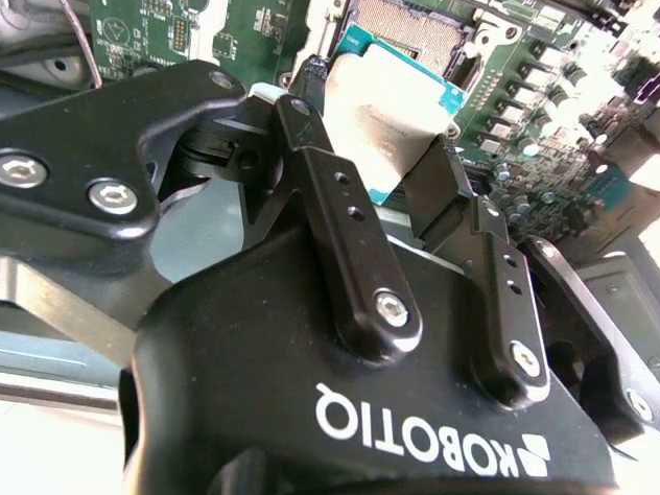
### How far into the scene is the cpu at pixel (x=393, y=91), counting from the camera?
13.1 cm

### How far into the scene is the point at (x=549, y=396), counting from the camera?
7.0 cm

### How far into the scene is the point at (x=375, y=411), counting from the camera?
5.4 cm

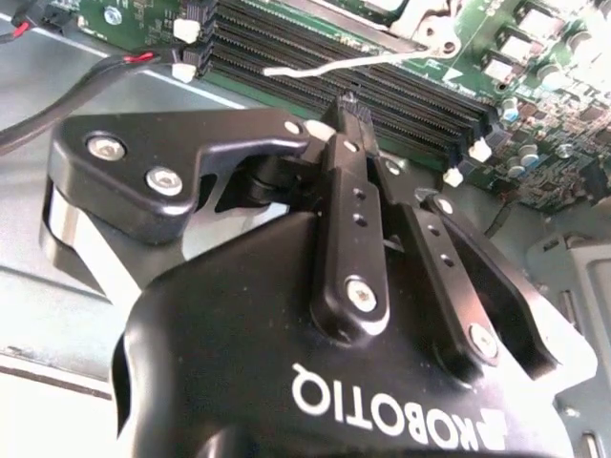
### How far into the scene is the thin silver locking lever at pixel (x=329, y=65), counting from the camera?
16.7 cm

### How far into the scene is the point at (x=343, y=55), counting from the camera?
16.8 cm

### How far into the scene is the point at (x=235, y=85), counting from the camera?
19.2 cm

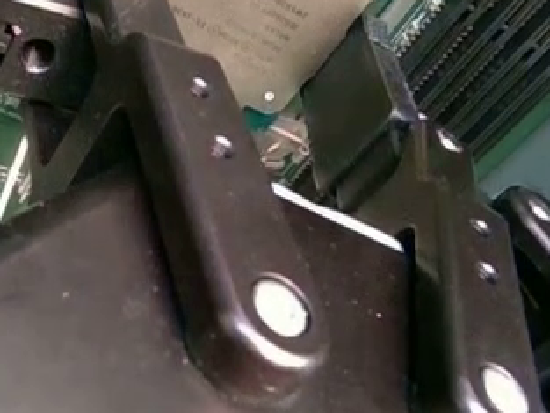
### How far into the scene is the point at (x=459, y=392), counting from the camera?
7.0 cm

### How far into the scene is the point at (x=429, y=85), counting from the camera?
17.7 cm

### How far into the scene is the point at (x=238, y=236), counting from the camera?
6.6 cm

